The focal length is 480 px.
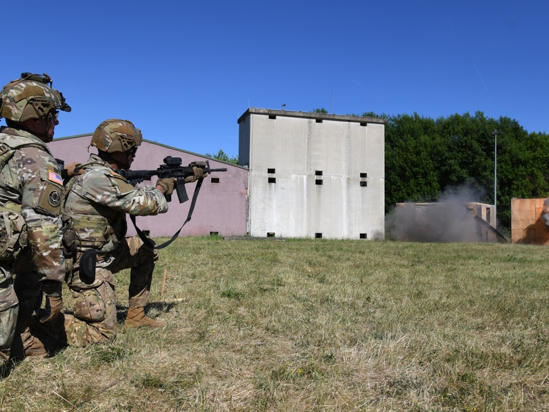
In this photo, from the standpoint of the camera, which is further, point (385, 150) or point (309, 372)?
point (385, 150)

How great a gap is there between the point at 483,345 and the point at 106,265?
3536 mm

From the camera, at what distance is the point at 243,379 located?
3.60 meters

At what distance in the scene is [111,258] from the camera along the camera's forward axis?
15.2 ft

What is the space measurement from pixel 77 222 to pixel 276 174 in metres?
22.6

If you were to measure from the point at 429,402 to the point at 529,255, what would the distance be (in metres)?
13.3

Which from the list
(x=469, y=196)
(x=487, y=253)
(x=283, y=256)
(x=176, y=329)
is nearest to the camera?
(x=176, y=329)

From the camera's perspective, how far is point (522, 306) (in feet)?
20.3

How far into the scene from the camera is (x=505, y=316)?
562 cm

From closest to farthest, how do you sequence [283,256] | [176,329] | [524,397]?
[524,397]
[176,329]
[283,256]

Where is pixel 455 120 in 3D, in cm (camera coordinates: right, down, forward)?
(1762, -834, 4636)

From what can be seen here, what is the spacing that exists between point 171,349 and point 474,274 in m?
6.92

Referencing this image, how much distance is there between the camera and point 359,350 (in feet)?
14.0

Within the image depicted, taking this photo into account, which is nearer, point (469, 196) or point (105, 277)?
point (105, 277)

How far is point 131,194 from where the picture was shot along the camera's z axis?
440 centimetres

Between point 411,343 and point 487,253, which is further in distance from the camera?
point 487,253

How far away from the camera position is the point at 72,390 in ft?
11.1

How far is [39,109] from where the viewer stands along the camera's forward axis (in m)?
3.69

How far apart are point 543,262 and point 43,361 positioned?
1223 centimetres

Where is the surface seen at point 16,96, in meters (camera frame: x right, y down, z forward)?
(-1.92, -0.81, 3.62)

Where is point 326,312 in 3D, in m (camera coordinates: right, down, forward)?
(0.62, 1.26, 5.73)

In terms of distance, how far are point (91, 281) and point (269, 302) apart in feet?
8.70

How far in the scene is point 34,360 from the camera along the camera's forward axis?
3935 mm
